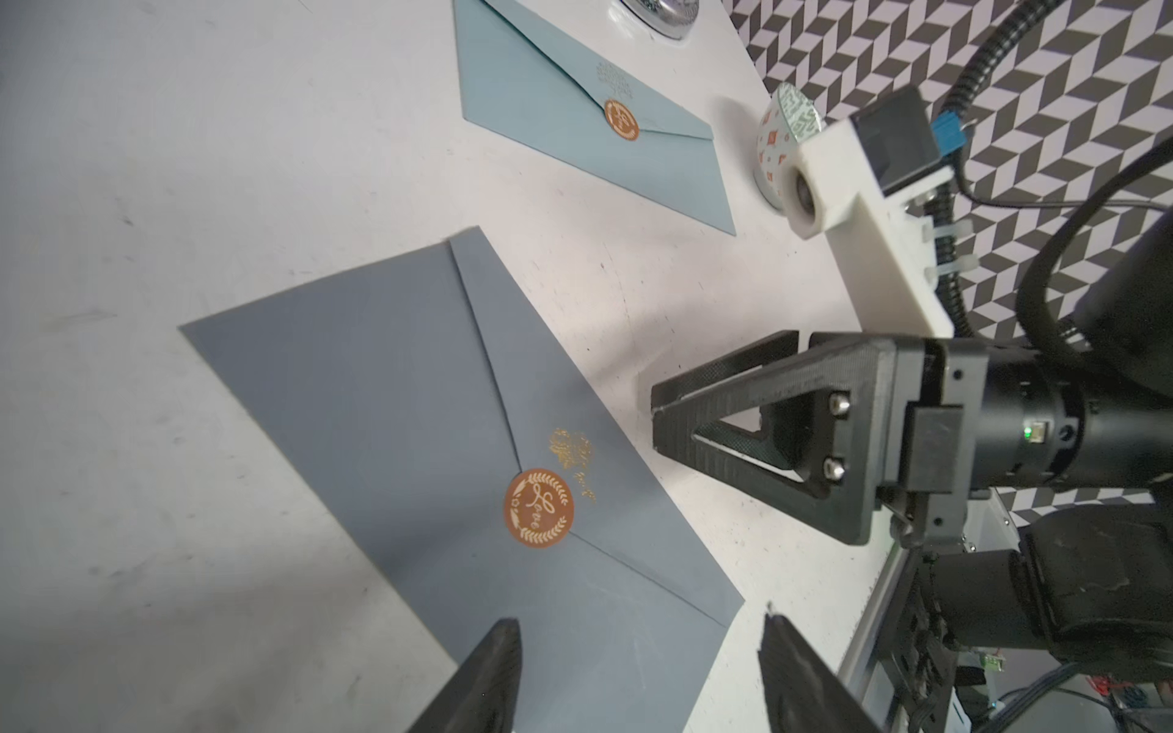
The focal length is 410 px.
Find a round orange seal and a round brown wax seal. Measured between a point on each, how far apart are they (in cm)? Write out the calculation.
Round orange seal: at (621, 120), depth: about 29.7 cm
Round brown wax seal: at (539, 502), depth: about 17.2 cm
Offset in the image plane: about 23.2 cm
Depth offset = 29.7 - 17.2 = 12.5 cm
Distance = sqrt(offset in the image plane^2 + depth offset^2) = sqrt(23.2^2 + 12.5^2) = 26.4 cm
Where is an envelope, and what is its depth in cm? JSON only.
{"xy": [544, 90], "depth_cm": 26.1}
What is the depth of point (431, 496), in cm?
14.9
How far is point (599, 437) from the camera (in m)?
0.20
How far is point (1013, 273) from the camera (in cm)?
46.2
